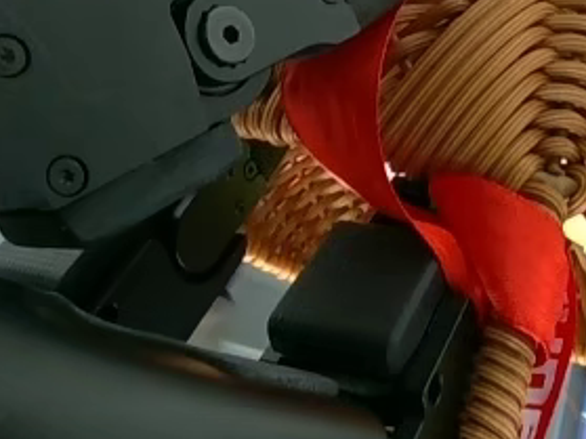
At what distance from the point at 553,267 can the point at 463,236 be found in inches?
0.59

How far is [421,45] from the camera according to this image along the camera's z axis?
0.123m

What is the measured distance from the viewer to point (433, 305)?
0.111 meters

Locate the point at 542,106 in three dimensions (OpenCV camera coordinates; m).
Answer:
(0.039, -0.018, 0.124)

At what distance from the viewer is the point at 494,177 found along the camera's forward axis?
121 millimetres

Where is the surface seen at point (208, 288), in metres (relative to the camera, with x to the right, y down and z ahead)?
(-0.012, 0.010, 0.129)

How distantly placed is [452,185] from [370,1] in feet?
0.101

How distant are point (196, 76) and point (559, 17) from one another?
0.219 ft

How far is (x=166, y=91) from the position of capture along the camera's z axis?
87mm

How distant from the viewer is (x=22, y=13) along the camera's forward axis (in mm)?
80

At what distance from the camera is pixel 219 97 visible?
91mm

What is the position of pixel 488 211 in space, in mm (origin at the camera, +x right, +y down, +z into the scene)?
(28, -1, 117)

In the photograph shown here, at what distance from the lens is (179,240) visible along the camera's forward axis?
121 millimetres

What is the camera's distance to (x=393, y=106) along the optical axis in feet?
0.398

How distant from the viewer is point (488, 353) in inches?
4.58

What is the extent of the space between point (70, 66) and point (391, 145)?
5.4cm
